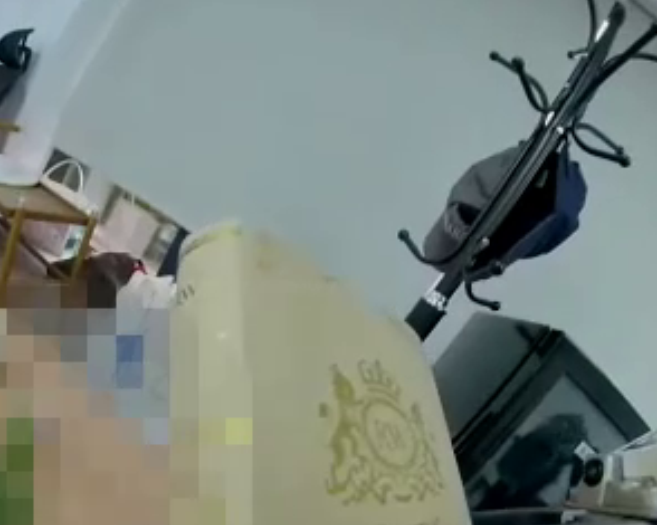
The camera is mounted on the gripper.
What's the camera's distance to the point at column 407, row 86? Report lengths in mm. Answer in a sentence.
The point at column 407, row 86 lies at roughly 1117 mm from the camera.
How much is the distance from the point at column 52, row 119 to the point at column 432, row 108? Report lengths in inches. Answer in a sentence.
A straight line from the point at column 52, row 119 to the point at column 432, row 108 would be 61.5 in long.
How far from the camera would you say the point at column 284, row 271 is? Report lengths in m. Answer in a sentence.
Measured from the camera, the point at column 284, row 271 is 0.113 m away.
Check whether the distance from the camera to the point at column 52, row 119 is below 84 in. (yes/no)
Yes.
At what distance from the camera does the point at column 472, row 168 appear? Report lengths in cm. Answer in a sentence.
The point at column 472, row 168 sits 65.7 cm from the camera.
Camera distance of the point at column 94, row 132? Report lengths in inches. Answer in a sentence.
From the viewpoint of this photo, the point at column 94, row 132 is 50.6 in away.
